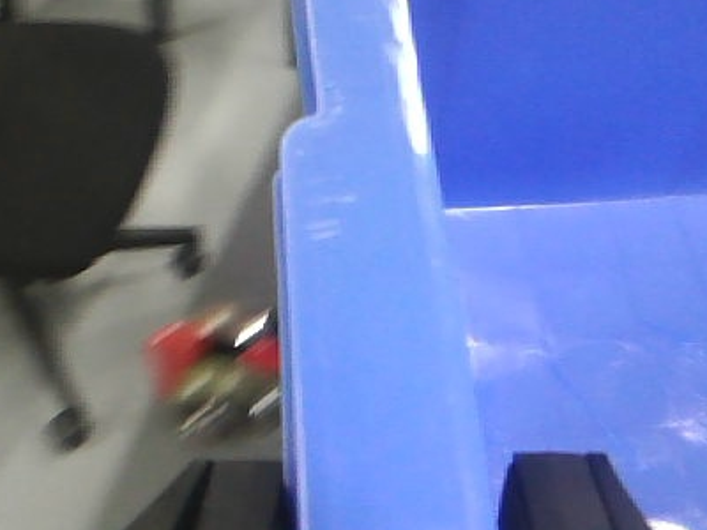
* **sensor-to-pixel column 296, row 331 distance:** 4.5 in
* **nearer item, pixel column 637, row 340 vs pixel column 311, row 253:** pixel column 311, row 253
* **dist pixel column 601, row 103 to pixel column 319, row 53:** 6.9 in
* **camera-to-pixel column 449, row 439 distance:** 4.2 in
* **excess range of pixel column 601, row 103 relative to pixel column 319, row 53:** 5.9 in
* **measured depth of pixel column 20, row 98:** 41.2 in
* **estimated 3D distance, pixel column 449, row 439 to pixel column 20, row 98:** 41.2 in
